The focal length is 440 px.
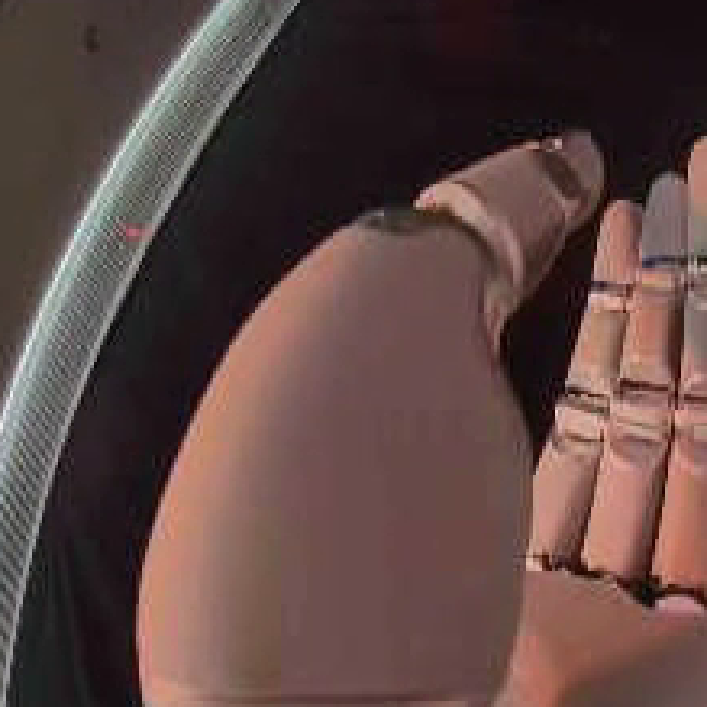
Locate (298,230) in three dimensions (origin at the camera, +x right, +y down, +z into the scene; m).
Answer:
(-0.136, -0.230, 1.036)

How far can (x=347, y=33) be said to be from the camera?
1.176 m

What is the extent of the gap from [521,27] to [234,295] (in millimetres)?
867

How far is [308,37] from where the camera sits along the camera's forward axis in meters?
1.295

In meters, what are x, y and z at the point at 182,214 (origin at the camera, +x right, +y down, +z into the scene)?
(-0.579, -0.348, 1.398)

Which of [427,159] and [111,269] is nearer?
[427,159]

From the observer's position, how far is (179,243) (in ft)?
4.458

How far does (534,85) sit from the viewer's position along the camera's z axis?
0.753m

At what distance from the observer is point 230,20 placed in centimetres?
140.5

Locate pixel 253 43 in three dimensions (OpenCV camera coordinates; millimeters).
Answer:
(-415, -879, 1452)

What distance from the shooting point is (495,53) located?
0.835 metres

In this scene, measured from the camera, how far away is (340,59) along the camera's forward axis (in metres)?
1.151

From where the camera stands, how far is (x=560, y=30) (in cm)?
74.8

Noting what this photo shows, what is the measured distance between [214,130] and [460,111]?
0.953 m

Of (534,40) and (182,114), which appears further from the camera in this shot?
(182,114)

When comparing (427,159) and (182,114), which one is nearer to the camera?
(427,159)

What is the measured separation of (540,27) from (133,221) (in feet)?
4.501

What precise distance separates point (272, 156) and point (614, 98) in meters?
0.895

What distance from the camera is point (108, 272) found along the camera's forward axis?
1.467 meters

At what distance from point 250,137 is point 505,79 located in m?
0.807

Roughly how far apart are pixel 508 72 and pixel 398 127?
0.879 ft
